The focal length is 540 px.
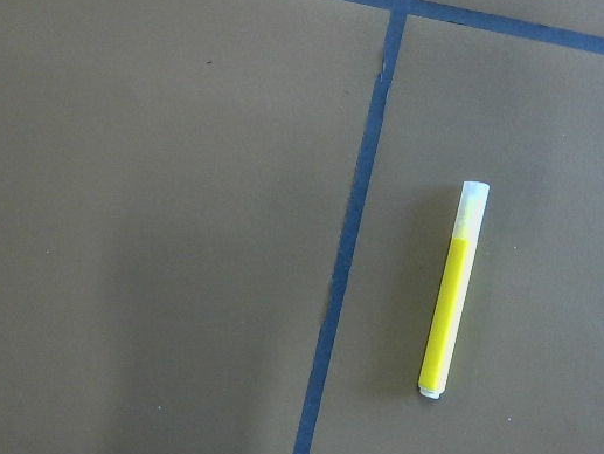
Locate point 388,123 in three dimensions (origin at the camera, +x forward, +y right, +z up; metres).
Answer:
(0.337, 0.054, 0.064)

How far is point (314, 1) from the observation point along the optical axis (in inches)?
13.51

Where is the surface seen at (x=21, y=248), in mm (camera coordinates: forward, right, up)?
(352, -178, -14)

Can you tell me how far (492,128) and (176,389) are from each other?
0.26 m

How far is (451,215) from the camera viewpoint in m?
0.33

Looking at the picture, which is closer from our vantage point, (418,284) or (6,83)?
(418,284)

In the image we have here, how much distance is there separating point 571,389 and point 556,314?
0.155 ft

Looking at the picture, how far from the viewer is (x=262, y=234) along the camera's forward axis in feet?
1.12

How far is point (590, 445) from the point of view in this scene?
1.055ft

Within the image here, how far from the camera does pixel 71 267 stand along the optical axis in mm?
349

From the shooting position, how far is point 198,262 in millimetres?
343

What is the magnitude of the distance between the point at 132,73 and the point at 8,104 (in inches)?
3.24

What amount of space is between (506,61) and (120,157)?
0.815 ft

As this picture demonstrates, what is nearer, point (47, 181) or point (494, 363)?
point (494, 363)

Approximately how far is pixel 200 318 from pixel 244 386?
2.01 inches

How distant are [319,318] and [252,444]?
89mm

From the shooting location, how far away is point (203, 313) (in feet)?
1.12

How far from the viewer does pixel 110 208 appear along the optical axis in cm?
34.8

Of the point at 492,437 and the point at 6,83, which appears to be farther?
the point at 6,83

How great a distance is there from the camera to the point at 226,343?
0.34 metres

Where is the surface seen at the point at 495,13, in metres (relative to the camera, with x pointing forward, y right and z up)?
(0.334, 0.120, 0.132)
